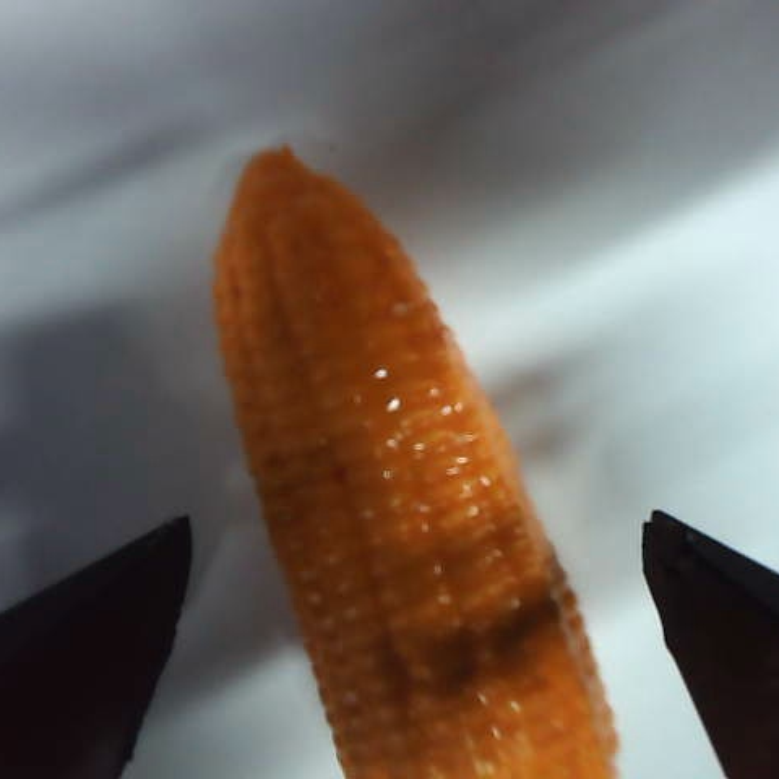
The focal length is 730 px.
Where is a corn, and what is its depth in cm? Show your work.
Location: (400, 537)
Endpoints: (265, 519), (508, 443)
Apparent size = √((508 - 265)² + (519 - 443)²) = 255 px
Real size ≈ 4.6 cm
Distance from the camera = focal length · real size / apparent size = 730 · 4.6 / 255 = 13.2 cm
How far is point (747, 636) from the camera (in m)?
0.091
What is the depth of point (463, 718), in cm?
11.9
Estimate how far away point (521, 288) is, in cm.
16.8
